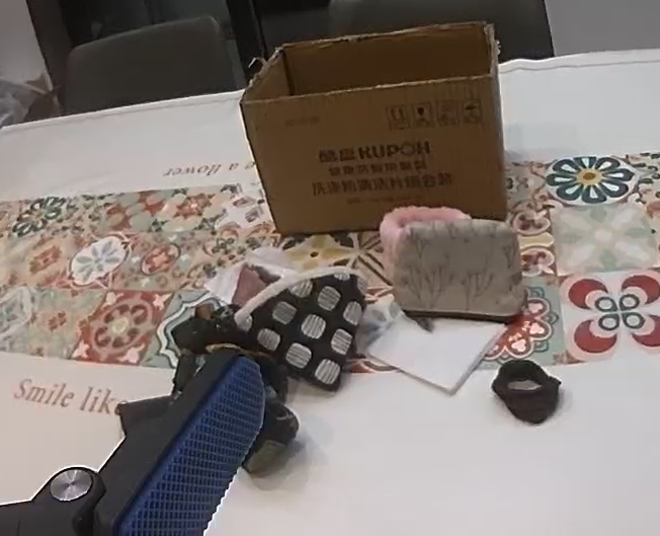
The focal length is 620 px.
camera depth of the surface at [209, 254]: 65.4 cm.
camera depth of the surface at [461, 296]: 48.2 cm.
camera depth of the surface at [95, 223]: 77.0 cm.
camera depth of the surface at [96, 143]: 97.9 cm.
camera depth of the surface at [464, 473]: 38.7 cm.
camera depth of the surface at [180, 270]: 64.2 cm.
